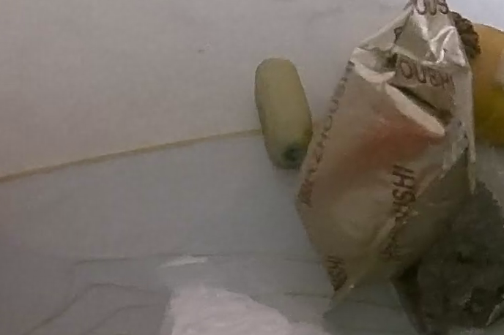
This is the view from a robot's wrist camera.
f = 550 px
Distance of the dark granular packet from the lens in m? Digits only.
0.174

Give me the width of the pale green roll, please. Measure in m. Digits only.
0.021

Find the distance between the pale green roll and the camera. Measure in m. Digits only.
0.211

